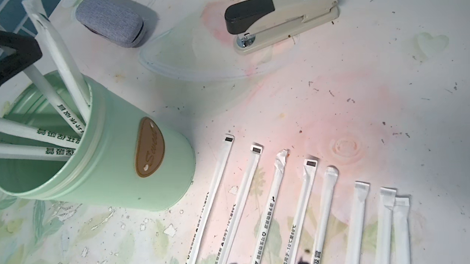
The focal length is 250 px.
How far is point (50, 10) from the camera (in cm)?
59.7
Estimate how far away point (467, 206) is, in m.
0.244
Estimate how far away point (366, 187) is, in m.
0.272
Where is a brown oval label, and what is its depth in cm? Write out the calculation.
Location: (151, 148)
Edges: (146, 177), (154, 122)
Apparent size = √((154 − 146)² + (177 − 122)²) = 56 px
Real size ≈ 5.5 cm
Distance = focal length × real size ÷ apparent size = 250 × 5.5 ÷ 56 = 24.6 cm
